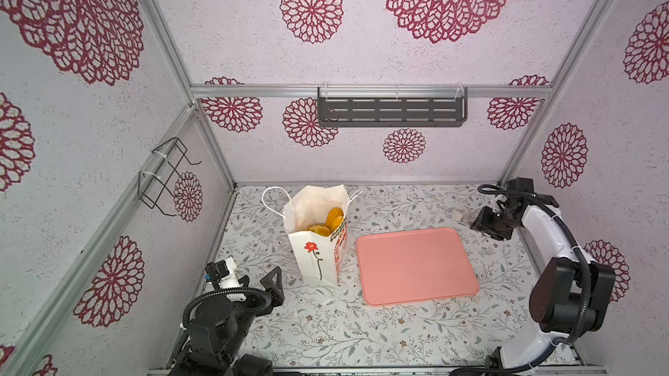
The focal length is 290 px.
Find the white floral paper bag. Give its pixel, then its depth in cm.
(319, 258), 83.6 cm
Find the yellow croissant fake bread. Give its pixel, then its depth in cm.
(334, 212), 95.3 cm
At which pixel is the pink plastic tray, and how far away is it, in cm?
(406, 260), 99.6 cm
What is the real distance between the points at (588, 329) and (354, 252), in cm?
66.9
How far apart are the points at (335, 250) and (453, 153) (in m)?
0.676
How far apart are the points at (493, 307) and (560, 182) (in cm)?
47.1
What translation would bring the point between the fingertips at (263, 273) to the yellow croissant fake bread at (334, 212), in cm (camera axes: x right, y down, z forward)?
14.8, -14.1, 27.7
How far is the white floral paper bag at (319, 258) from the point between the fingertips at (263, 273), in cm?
19.6
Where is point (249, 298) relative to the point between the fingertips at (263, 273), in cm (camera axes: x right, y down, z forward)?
0.6, 2.7, -10.2
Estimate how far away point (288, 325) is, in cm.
86.6
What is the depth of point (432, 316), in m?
0.884
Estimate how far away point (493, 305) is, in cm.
90.9
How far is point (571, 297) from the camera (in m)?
0.502
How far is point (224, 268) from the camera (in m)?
0.563
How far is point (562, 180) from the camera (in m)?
0.947
